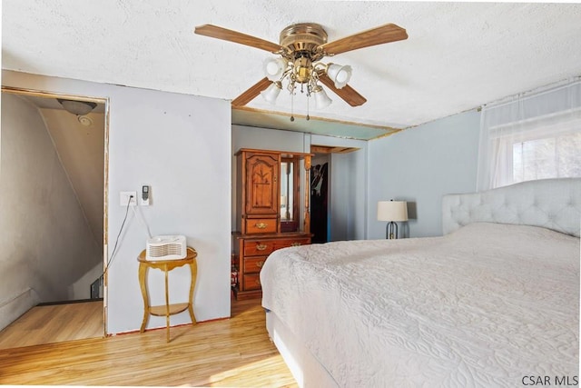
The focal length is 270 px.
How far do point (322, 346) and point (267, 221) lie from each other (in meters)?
2.22

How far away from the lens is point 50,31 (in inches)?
59.3

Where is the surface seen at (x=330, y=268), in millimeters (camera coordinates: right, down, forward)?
(225, 415, 1534)

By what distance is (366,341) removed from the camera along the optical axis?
0.92m

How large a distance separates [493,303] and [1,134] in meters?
3.52

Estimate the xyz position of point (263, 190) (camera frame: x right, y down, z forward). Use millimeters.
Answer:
(-325, -44, 3332)

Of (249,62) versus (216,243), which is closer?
(249,62)

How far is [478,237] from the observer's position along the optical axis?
2203mm

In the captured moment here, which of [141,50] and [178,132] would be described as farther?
[178,132]

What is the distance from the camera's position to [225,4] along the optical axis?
1276 millimetres

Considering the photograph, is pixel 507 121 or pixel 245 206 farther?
pixel 245 206

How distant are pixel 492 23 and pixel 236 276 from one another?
3125 mm

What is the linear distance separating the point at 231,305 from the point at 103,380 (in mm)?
1355

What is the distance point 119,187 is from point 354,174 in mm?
3308

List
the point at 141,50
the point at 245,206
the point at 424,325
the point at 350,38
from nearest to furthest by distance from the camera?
the point at 424,325, the point at 350,38, the point at 141,50, the point at 245,206

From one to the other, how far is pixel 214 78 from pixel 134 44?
0.60m

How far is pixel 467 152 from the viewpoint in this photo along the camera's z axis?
278 cm

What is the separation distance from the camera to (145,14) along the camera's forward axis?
1.36m

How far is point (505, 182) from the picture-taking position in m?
2.42

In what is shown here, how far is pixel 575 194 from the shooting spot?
1.92 meters

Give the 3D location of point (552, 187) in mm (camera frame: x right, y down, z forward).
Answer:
(1936, -47, 2033)

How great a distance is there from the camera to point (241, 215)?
3287mm

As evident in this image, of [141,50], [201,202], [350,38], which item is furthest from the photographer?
[201,202]
